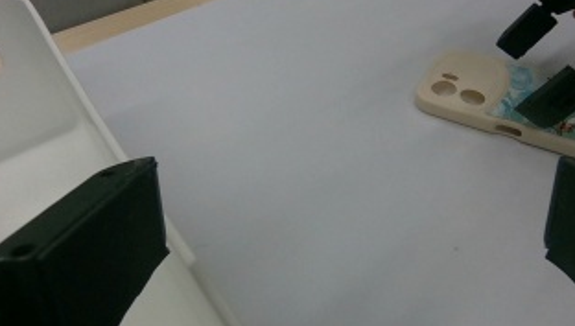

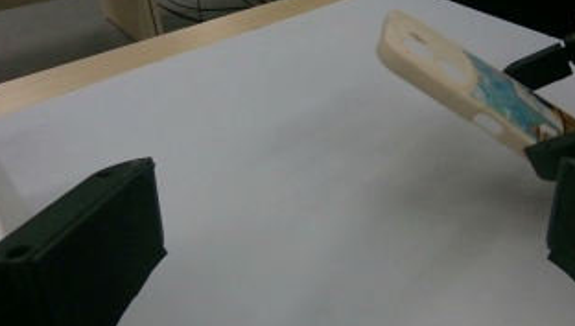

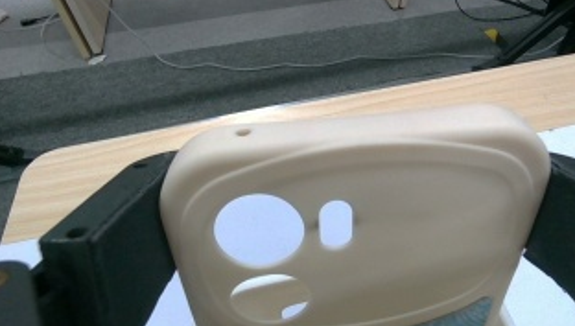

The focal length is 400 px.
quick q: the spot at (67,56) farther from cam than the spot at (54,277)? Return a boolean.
true
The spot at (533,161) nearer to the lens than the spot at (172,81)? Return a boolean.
true
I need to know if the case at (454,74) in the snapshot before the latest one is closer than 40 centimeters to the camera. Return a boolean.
true
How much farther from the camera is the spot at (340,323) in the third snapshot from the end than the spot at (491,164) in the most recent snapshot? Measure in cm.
11.1 centimeters
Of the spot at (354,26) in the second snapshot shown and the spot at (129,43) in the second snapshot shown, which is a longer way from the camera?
the spot at (129,43) in the second snapshot shown
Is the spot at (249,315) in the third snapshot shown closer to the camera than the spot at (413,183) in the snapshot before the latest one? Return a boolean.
true
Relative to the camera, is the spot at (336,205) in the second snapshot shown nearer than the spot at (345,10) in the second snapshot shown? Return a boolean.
true
